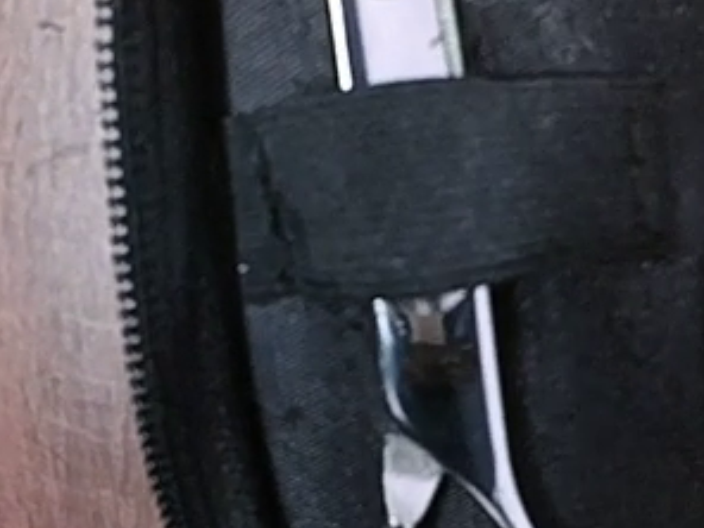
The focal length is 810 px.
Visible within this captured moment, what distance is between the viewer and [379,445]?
0.081m

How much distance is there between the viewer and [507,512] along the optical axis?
0.081 m

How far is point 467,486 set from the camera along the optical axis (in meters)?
0.081

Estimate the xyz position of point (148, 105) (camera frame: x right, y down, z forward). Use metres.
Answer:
(-0.019, -0.015, 0.072)

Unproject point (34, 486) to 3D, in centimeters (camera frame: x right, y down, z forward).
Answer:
(-4.1, 2.8, 9.6)

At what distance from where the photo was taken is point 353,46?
0.070m

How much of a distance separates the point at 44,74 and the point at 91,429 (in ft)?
0.137

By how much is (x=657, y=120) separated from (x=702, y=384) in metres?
0.028

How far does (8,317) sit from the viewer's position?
0.090m

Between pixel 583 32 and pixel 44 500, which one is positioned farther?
pixel 44 500

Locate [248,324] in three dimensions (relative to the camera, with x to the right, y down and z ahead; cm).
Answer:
(-1.0, 0.6, 8.0)

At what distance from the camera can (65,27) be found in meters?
0.081

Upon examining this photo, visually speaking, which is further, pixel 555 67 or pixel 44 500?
pixel 44 500

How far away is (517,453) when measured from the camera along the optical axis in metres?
0.081

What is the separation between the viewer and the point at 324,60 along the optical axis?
7.2cm

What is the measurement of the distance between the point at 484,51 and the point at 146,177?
33 millimetres

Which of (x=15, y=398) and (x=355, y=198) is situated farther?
(x=15, y=398)

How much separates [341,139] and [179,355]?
0.026 m

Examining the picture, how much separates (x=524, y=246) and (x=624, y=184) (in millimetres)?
11

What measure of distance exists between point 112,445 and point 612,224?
0.205ft

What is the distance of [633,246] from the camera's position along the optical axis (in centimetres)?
7.1
